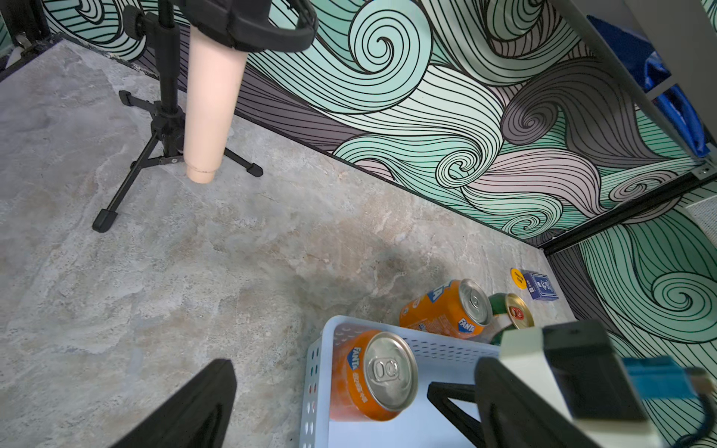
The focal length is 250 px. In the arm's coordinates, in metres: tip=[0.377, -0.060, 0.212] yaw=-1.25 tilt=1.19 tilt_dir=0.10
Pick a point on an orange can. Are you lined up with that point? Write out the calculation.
Orange can: pixel (374, 369)
Spot straight below the gripper: (252, 411)
Error right in the picture ≈ 0.068 m
Error up in the picture ≈ 0.021 m
Picture right, in the arm's axes = (cos(yaw), sin(yaw)) = (cos(-1.25), sin(-1.25)) = (0.315, -0.949)
Picture up, in the arm's axes = (-sin(yaw), cos(yaw)) = (0.949, 0.315)
Move = error right × picture right + error up × picture up = 0.068 × (0.315, -0.949) + 0.021 × (0.949, 0.315) = (0.041, -0.058) m
Target = tip + move = (0.377, -0.060) + (0.041, -0.058) = (0.418, -0.118) m
Distance to move = √(0.041² + (-0.058)²) = 0.071 m
Lined up (within 0.02 m)? 0.071 ≥ 0.02, so no
